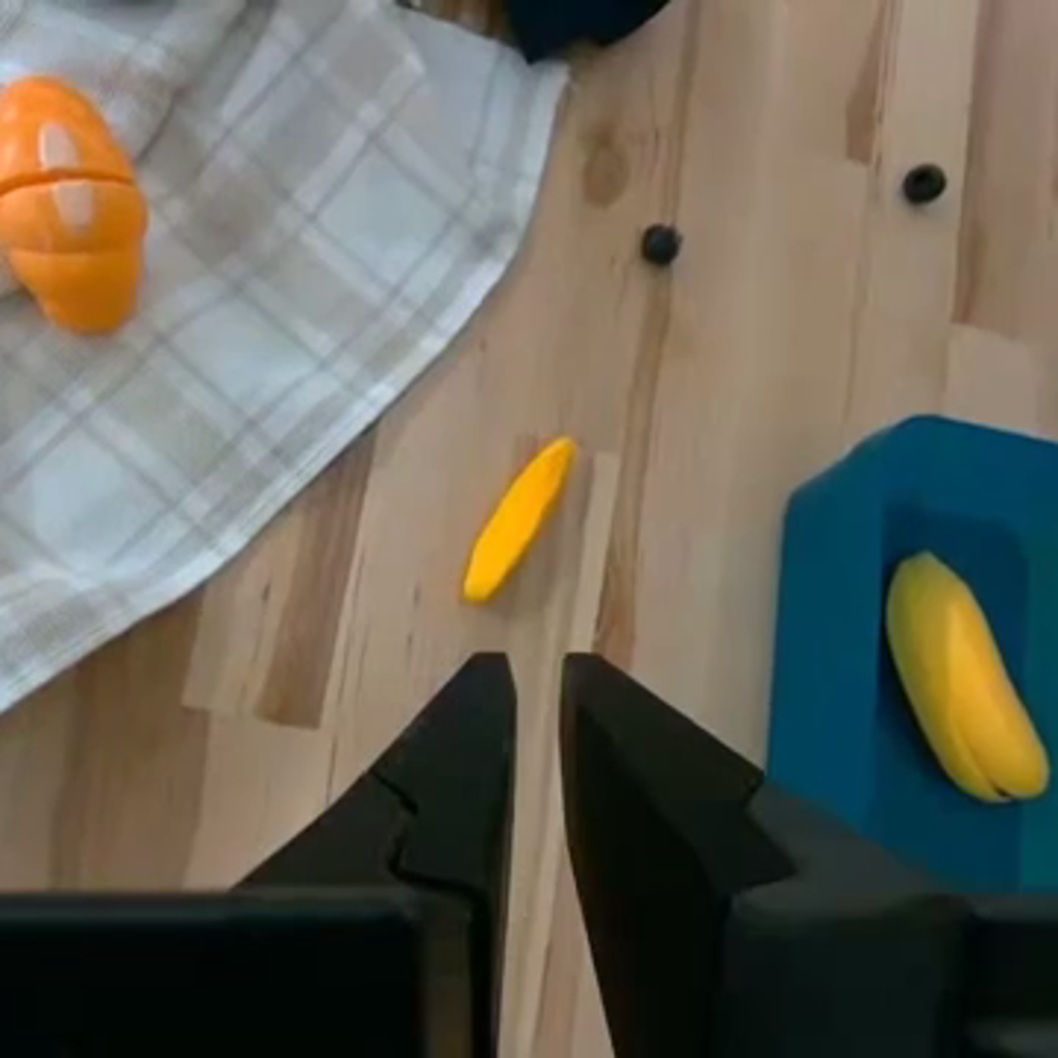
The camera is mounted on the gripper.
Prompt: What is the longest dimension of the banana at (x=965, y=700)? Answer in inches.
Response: about 3.5 inches

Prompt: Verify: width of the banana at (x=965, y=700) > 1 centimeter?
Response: yes

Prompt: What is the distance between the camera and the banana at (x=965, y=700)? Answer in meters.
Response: about 0.328 meters

